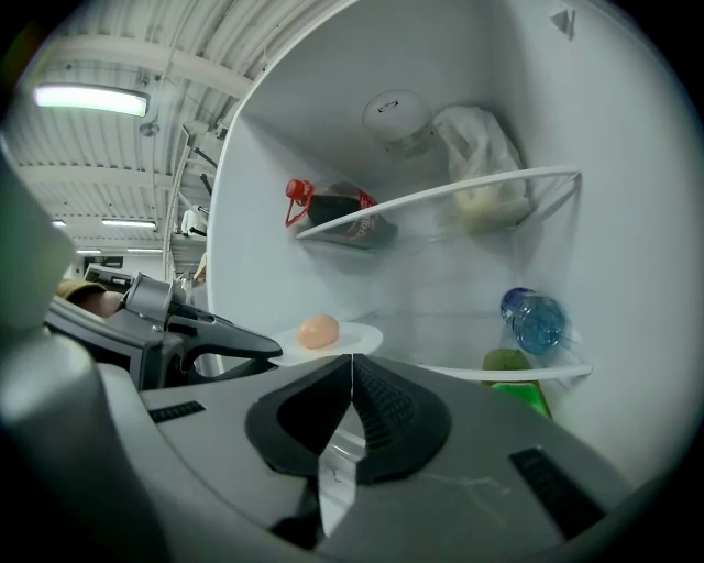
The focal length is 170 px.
the white bag vs the point at (328, 266) closest:
The white bag
direct distance the point at (268, 223)–the point at (254, 312):
0.14 metres
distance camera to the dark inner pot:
Can't see any dark inner pot
